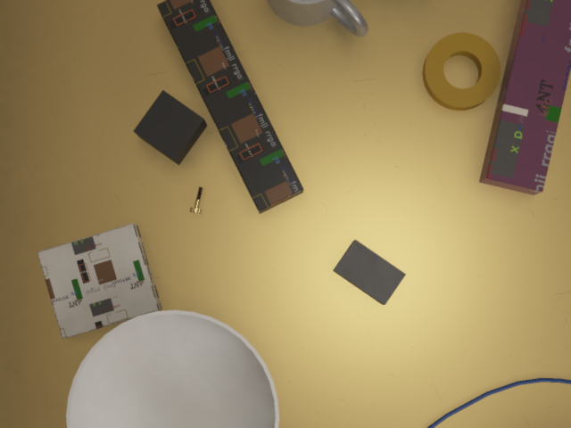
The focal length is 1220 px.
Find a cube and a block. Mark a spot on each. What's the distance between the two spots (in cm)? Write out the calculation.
Cube: at (170, 127), depth ≈ 99.9 cm
Block: at (369, 272), depth ≈ 100.0 cm
Difference across the image ≈ 20.1 cm
Depth difference = 100.0 - 99.9 = 0.1 cm
Total distance = √(difference across the image² + depth difference²) = √(20.1² + 0.1²) = 20.1 cm
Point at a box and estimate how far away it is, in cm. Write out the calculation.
Location: (99, 280)
Edge pixels: (50, 295), (149, 265)
Size in the image = √((149 - 50)² + (295 - 265)²) = 103 px
Real size ≈ 8.5 cm
Depth = focal length × real size / size in the image = 1220 × 8.5 / 103 = 100.7 cm
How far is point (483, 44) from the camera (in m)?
1.027
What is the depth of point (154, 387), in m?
1.024
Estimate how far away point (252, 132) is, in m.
1.001
